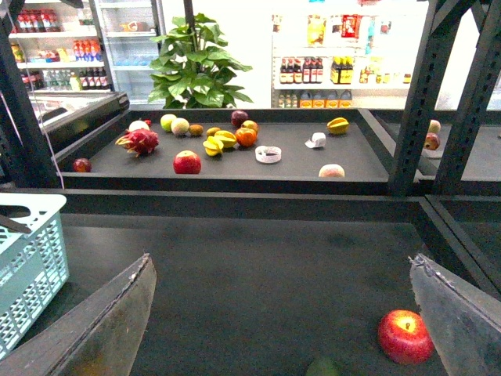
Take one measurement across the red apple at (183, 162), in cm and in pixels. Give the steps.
True size ≈ 9.2 cm
Edge pixels: (173, 162), (200, 162)
Apparent size = 200 - 173 = 27 px
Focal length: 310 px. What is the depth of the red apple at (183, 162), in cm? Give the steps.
Distance from the camera = focal length × true size / apparent size = 310 × 9.2 / 27 = 105.6 cm
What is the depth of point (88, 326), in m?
0.07
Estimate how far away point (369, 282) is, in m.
0.66
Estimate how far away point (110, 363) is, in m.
0.07
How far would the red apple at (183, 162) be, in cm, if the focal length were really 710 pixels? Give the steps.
Distance from the camera = focal length × true size / apparent size = 710 × 9.2 / 27 = 241.9 cm
